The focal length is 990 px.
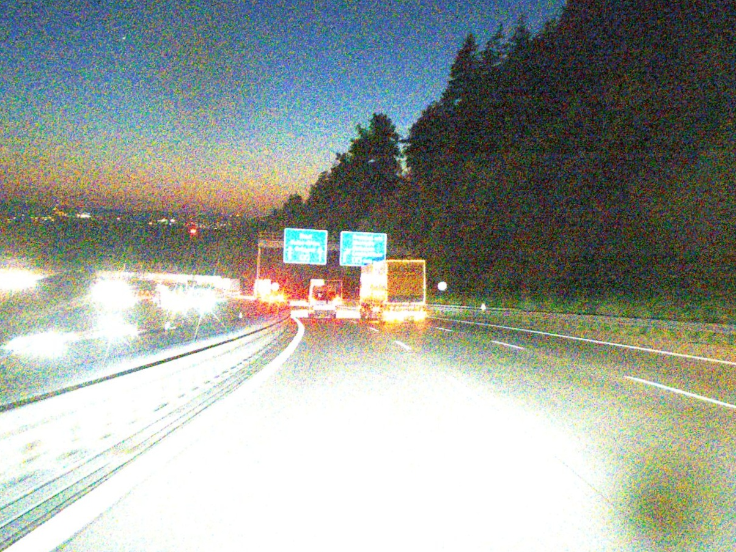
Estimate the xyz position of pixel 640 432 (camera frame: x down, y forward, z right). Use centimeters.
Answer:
(179, 1164, 325)

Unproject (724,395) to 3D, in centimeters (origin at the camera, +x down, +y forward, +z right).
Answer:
(188, 1616, 592)

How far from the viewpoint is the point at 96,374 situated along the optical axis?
9.82 m

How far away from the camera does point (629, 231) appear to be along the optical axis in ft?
178

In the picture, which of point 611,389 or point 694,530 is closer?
point 694,530

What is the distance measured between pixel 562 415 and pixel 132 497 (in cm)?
718

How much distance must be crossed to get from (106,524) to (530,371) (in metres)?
16.0

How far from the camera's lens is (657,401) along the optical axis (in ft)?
49.7

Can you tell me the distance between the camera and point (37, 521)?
7204 mm

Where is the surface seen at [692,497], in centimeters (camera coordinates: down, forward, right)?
(168, 774, 259)

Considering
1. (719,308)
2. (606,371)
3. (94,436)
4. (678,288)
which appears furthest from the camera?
(678,288)

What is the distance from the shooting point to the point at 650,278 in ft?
166

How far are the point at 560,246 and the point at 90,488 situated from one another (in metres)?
62.1

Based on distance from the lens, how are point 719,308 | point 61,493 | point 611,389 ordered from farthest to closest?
point 719,308
point 611,389
point 61,493

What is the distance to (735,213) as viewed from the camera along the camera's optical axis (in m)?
38.0

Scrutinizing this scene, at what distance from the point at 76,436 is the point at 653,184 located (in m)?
54.1

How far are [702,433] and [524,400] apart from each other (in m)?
4.39

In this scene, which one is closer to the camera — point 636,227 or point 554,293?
point 636,227

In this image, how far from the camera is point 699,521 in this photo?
693cm

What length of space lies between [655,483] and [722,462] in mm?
1347

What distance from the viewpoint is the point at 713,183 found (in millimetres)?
42465

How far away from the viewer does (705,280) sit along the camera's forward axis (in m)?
40.3
